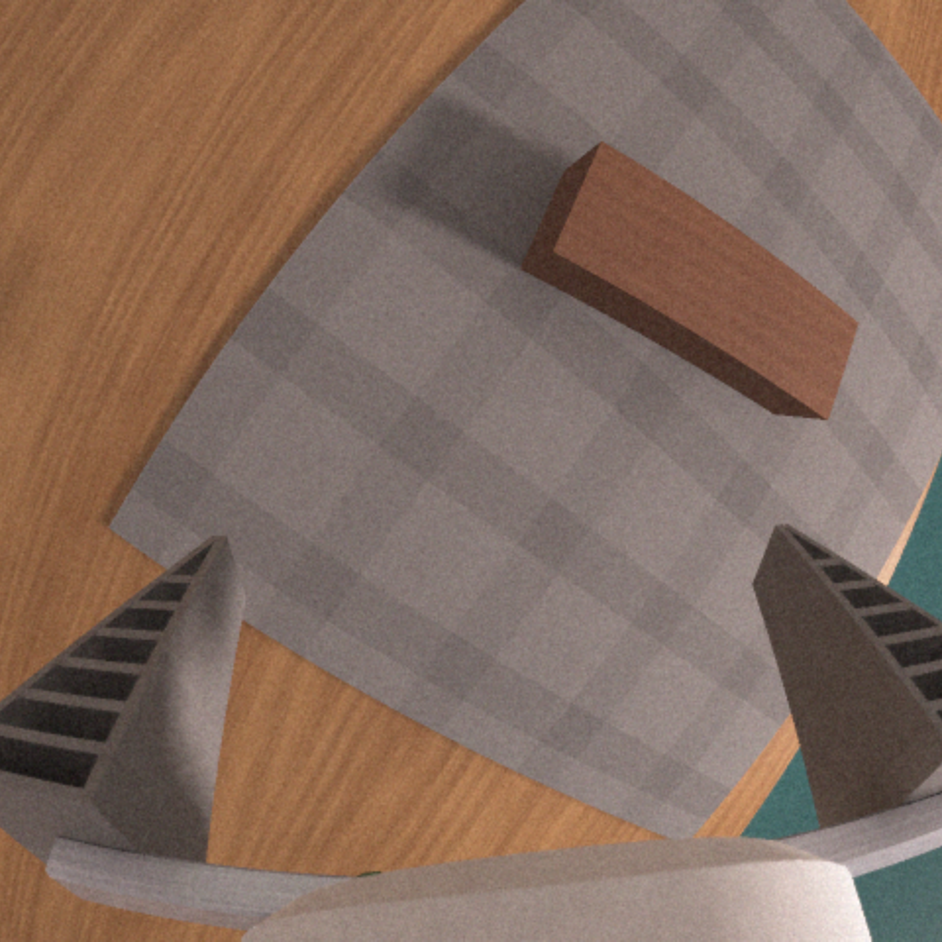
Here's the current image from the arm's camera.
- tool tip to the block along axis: 9 cm.
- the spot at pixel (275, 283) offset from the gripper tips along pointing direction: 9 cm.
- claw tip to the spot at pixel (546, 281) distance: 11 cm.
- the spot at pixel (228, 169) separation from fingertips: 14 cm.
